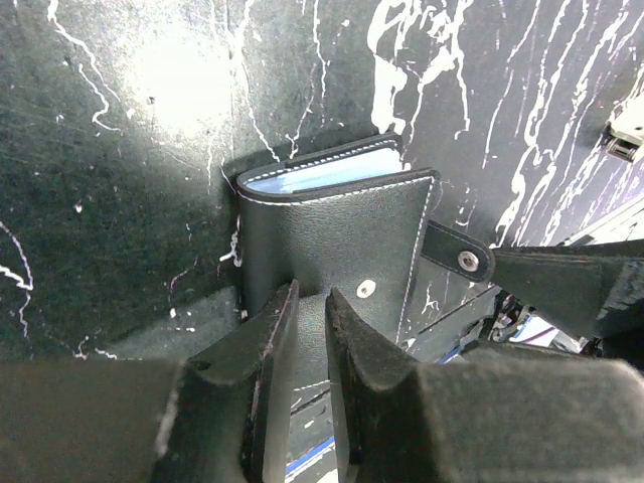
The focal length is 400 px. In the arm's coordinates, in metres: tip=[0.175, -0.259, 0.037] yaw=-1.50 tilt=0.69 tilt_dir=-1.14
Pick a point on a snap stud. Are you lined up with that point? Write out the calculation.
Snap stud: pixel (367, 288)
Spot straight below the gripper: (307, 291)
Error right in the image ~ 0.027 m
Error up in the image ~ -0.010 m
Image right, in the arm's axes = (cos(yaw), sin(yaw)) = (cos(-1.50), sin(-1.50)) = (0.071, -0.997)
Image up, in the arm's axes = (-sin(yaw), cos(yaw)) = (0.997, 0.071)
Move = error right * image right + error up * image up = 0.027 * (0.071, -0.997) + (-0.010) * (0.997, 0.071) = (-0.008, -0.028) m
Goal = tip + move = (0.175, -0.259) + (-0.008, -0.028) = (0.167, -0.287) m
Length of the move = sqrt((-0.008)**2 + (-0.028)**2) = 0.029 m
Lined up (within 0.02 m)? 0.029 >= 0.02, so no
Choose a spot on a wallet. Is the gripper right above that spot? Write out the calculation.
Wallet: pixel (342, 226)
Spot straight below the gripper: (307, 291)
Error right in the image ~ 0.015 m
Error up in the image ~ 0.024 m
Image right, in the arm's axes = (cos(yaw), sin(yaw)) = (cos(-1.50), sin(-1.50)) = (0.071, -0.997)
Image up, in the arm's axes = (-sin(yaw), cos(yaw)) = (0.997, 0.071)
Move = error right * image right + error up * image up = 0.015 * (0.071, -0.997) + 0.024 * (0.997, 0.071) = (0.025, -0.013) m
Goal = tip + move = (0.175, -0.259) + (0.025, -0.013) = (0.200, -0.272) m
Length of the move = sqrt(0.025**2 + (-0.013)**2) = 0.028 m
Lined up (within 0.02 m)? 0.028 >= 0.02, so no
